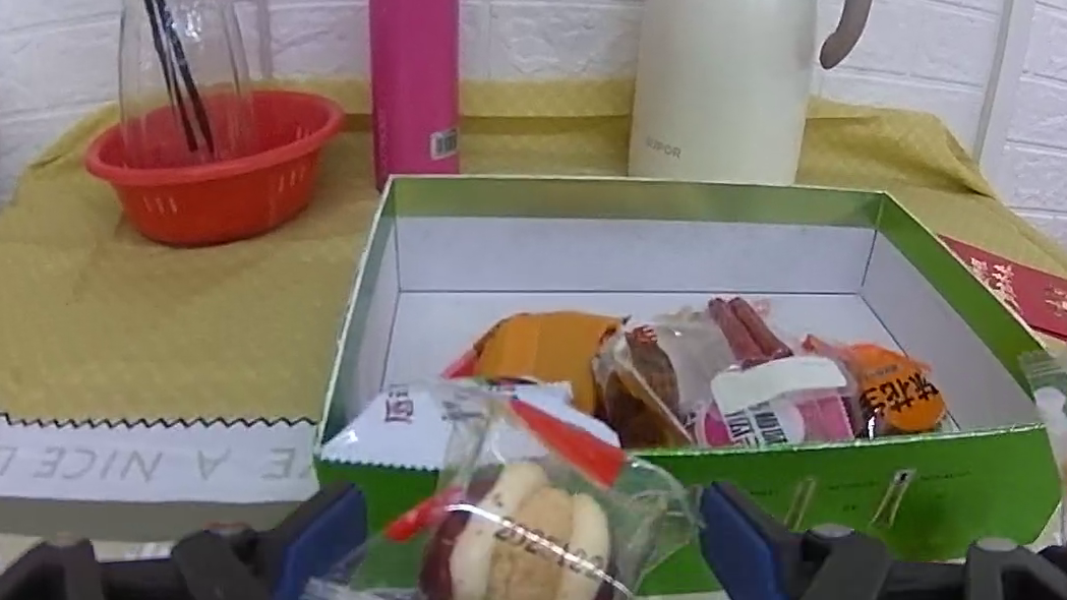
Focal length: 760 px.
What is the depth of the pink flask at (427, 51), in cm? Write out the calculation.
Physical size ≈ 6.4 cm
Opposite edges: (368, 51), (460, 51)
Size in the image = 460 - 368 = 92 px
Distance = focal length × physical size / size in the image = 760 × 6.4 / 92 = 52.9 cm
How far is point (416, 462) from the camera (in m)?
0.204
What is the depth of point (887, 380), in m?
0.290
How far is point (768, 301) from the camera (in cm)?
42.8
